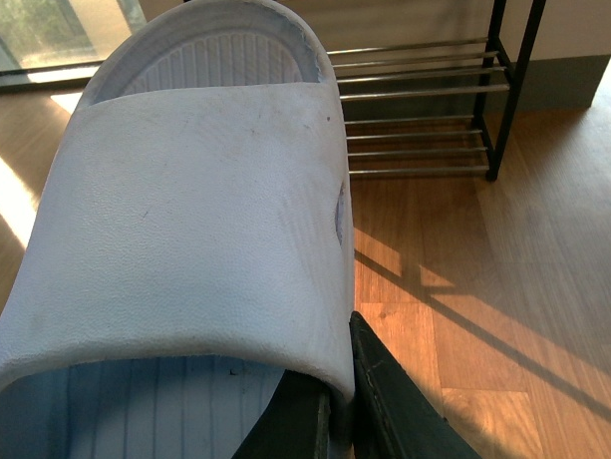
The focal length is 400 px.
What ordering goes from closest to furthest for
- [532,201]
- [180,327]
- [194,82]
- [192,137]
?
1. [180,327]
2. [192,137]
3. [194,82]
4. [532,201]

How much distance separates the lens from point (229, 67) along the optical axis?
127 mm

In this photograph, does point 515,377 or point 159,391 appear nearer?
point 159,391

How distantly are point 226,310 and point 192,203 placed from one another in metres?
0.023

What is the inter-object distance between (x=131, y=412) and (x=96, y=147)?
0.218 ft

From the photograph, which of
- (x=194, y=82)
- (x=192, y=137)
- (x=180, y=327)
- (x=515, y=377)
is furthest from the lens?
(x=515, y=377)

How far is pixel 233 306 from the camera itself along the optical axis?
66 mm

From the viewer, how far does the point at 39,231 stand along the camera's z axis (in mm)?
85

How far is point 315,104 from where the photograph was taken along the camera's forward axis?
0.100 meters

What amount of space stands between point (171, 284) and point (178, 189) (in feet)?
0.069

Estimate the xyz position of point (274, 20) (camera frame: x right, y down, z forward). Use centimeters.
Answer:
(-0.9, -6.2, 11.8)

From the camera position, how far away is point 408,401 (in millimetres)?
66

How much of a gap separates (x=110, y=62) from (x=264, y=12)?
0.049 meters

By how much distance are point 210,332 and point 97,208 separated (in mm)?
37

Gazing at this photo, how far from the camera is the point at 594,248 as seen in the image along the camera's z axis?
0.621m

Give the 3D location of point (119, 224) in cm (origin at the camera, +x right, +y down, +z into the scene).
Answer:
(-3.6, -0.1, 7.6)

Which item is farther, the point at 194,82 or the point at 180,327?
the point at 194,82

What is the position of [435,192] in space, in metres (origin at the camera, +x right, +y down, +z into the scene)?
(0.247, -0.071, 0.756)

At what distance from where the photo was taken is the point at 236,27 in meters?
0.123

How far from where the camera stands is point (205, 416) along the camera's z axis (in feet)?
0.340

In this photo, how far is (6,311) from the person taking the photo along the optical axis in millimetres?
76

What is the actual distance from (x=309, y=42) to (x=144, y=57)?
52mm

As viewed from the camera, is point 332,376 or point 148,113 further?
point 148,113
